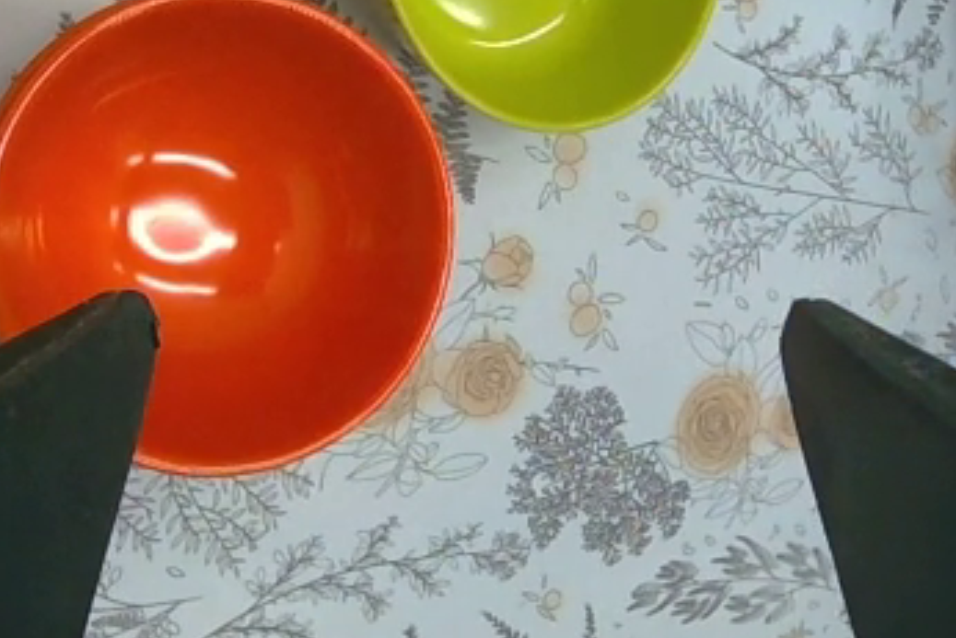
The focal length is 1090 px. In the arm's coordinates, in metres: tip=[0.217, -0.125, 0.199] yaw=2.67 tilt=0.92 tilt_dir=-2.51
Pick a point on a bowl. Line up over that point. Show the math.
Bowl: at (211, 147)
Going straight down, the gripper lands at: (170, 216)
Error right in the image ≈ 0.010 m
Error up in the image ≈ 0.018 m
Image right, in the arm's axes = (cos(yaw), sin(yaw)) = (cos(2.67), sin(2.67)) = (-0.891, 0.454)
Image up, in the arm's axes = (-sin(yaw), cos(yaw)) = (-0.454, -0.891)
Move = error right · image right + error up · image up = 0.010 · (-0.891, 0.454) + 0.018 · (-0.454, -0.891) = (-0.017, -0.011) m
Goal = tip + move = (0.217, -0.125) + (-0.017, -0.011) = (0.200, -0.136) m
Distance to move = √((-0.017)² + (-0.011)²) = 0.02025 m
Lined up already (within 0.02 m)? 0.02025 ≥ 0.02, so no
